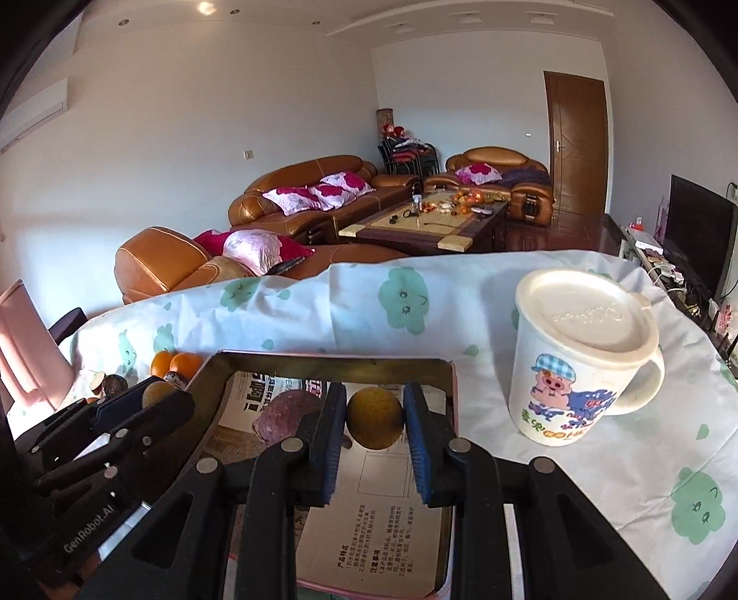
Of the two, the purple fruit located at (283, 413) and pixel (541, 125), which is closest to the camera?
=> The purple fruit located at (283, 413).
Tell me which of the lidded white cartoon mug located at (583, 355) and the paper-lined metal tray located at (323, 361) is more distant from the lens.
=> The paper-lined metal tray.
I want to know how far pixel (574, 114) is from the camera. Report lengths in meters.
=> 2.32 meters.
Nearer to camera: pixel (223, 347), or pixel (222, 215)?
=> Pixel (223, 347).
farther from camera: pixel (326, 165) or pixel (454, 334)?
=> Pixel (326, 165).
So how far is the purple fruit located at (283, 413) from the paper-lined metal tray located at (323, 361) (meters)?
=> 0.06 meters.
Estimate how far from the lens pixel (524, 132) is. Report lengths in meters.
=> 2.87 meters.
